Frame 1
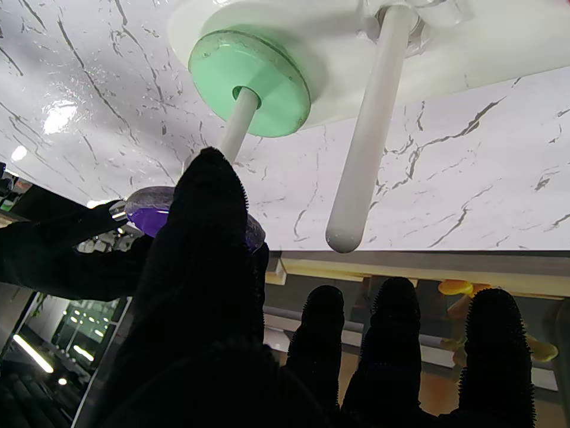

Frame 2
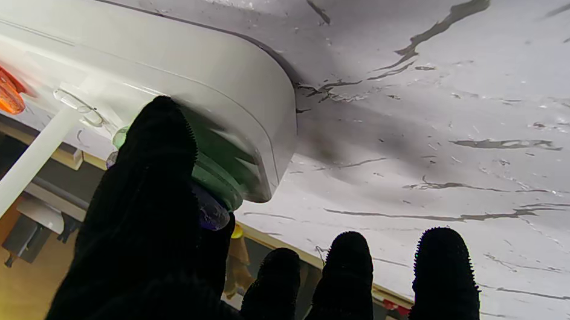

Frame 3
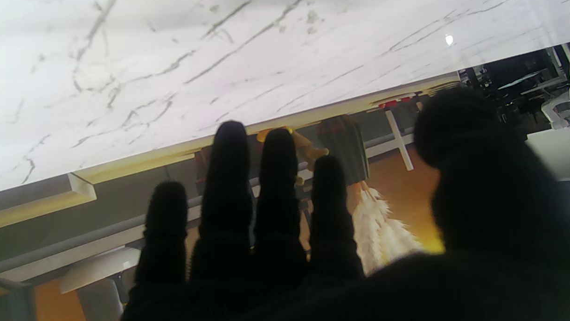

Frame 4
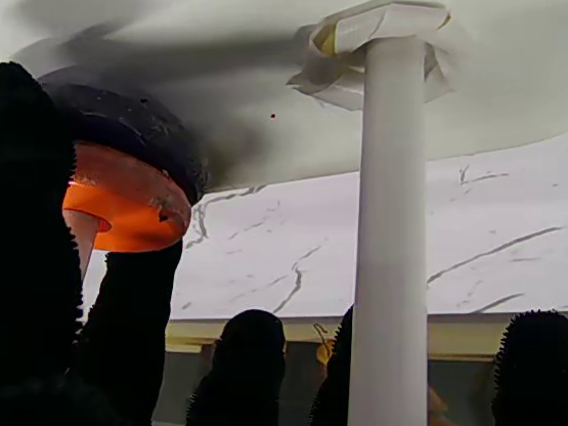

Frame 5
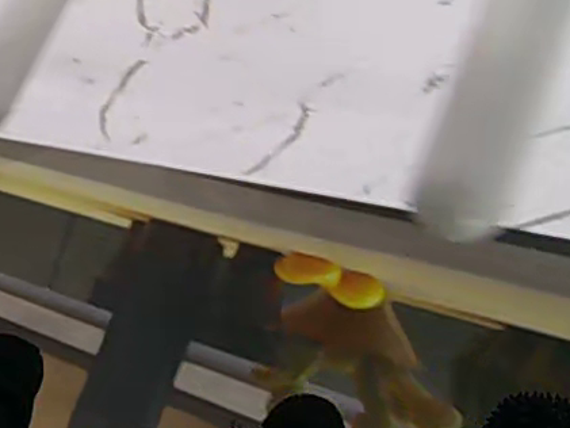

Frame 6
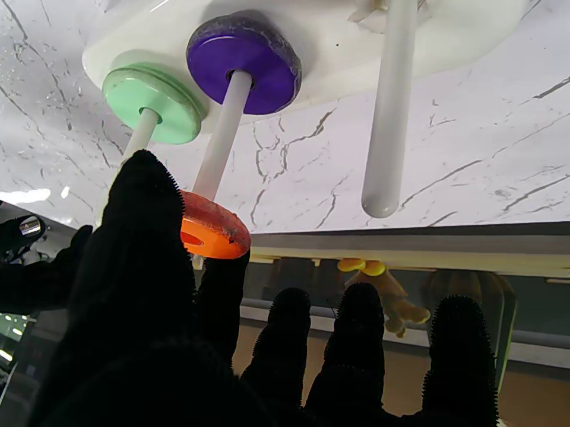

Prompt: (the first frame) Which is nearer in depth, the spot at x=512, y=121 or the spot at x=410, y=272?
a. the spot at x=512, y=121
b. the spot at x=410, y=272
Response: a. the spot at x=512, y=121

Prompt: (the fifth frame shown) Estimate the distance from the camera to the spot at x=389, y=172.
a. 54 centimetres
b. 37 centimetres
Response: b. 37 centimetres

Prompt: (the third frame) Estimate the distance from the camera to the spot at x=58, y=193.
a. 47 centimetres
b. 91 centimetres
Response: a. 47 centimetres

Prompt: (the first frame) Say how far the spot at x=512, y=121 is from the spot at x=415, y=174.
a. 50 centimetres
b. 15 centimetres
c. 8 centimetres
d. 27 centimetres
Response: c. 8 centimetres

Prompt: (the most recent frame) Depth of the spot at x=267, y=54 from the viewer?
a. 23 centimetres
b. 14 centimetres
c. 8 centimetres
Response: b. 14 centimetres

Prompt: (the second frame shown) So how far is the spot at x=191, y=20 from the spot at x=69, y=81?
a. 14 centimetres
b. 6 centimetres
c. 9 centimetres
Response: b. 6 centimetres

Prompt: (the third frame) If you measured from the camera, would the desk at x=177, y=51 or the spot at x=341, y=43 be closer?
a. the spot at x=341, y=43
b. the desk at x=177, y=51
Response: b. the desk at x=177, y=51

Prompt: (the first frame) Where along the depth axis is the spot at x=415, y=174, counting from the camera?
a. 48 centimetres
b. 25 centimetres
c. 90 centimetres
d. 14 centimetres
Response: b. 25 centimetres

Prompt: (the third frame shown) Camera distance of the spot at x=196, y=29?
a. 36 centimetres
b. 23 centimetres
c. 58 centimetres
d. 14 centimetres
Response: d. 14 centimetres

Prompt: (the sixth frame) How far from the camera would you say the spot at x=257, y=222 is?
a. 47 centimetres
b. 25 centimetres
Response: a. 47 centimetres

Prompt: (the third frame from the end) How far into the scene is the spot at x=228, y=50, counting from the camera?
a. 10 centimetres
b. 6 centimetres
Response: a. 10 centimetres

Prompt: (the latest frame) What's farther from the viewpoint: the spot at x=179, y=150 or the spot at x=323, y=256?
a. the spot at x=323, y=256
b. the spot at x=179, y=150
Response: a. the spot at x=323, y=256

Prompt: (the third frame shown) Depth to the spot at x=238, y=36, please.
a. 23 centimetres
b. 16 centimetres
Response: b. 16 centimetres

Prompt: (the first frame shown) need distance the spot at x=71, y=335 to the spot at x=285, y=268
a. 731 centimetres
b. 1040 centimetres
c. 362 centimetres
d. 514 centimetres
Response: d. 514 centimetres

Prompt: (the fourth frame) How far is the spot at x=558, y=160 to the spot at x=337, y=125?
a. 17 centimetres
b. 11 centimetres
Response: b. 11 centimetres

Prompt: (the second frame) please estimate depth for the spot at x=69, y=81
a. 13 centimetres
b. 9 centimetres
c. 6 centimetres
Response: a. 13 centimetres

